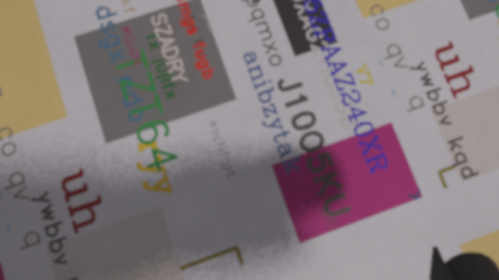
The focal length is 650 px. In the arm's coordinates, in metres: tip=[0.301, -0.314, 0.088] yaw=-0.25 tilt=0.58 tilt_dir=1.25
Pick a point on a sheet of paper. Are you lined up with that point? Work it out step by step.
Sheet of paper: at (244, 59)
Where the gripper would land: (197, 266)
Error right in the picture: about 0.011 m
Error up in the picture: about 0.049 m
Picture right, in the arm's axes = (cos(yaw), sin(yaw)) = (cos(-0.25), sin(-0.25)) = (0.969, -0.247)
Picture up, in the arm's axes = (-sin(yaw), cos(yaw)) = (0.247, 0.969)
Move = error right * picture right + error up * picture up = 0.011 * (0.969, -0.247) + 0.049 * (0.247, 0.969) = (0.023, 0.045) m
Goal = tip + move = (0.301, -0.314) + (0.023, 0.045) = (0.324, -0.269) m
Length of the move = sqrt(0.023^2 + 0.045^2) = 0.051 m
Lined up (within 0.02 m)? 0.051 >= 0.02, so no
